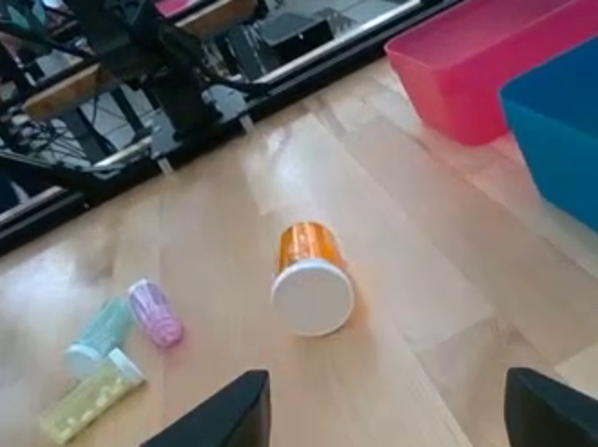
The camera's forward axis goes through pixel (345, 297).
### camera frame (x right, y up, z backward): where is the pink-tinted bottle relative to the fingertip point, in centimeters?
[-13.3, 0.0, -28.2]

